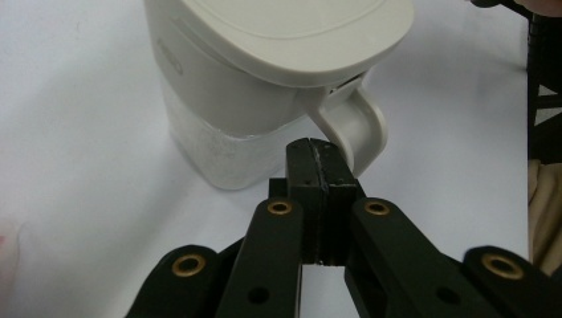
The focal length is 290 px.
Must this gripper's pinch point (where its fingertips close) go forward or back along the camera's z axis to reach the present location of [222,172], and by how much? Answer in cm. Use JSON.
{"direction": "forward", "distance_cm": 5.3}

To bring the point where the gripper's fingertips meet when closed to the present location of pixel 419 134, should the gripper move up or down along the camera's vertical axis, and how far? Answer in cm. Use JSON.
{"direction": "up", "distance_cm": 2.1}

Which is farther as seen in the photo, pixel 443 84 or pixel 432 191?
pixel 443 84

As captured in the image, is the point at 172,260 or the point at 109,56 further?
the point at 109,56

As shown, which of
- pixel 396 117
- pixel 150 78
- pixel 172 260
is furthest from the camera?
pixel 396 117

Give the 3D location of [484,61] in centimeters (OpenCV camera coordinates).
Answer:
(19.7, -9.4, 27.6)

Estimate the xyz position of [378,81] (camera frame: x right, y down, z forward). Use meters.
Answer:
(0.080, -0.064, 0.235)

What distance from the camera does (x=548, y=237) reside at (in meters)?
0.248

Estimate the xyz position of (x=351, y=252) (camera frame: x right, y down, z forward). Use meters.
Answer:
(0.019, 0.025, 0.078)

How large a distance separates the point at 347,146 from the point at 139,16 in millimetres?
196

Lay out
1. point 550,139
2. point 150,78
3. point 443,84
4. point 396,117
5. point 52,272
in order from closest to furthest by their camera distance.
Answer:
point 52,272 → point 150,78 → point 396,117 → point 443,84 → point 550,139

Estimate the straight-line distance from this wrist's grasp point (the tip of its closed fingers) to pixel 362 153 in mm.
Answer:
24

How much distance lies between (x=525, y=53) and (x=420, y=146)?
194 mm

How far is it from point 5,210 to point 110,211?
48mm

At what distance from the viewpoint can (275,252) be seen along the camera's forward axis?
0.198 feet

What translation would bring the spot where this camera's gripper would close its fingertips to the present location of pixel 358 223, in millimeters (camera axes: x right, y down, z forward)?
(9, 14, -40)

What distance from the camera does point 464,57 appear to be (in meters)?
0.272

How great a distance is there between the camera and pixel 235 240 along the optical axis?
0.161 metres

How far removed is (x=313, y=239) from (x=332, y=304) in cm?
9.1

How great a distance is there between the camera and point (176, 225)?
157 millimetres

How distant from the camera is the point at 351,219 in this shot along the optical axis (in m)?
0.075

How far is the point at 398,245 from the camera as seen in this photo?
61 millimetres

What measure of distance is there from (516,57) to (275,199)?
0.338 metres

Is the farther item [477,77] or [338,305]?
[477,77]

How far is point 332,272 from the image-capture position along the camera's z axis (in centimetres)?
16.4

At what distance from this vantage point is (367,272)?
72 mm

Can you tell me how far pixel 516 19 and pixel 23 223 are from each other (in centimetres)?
46.4
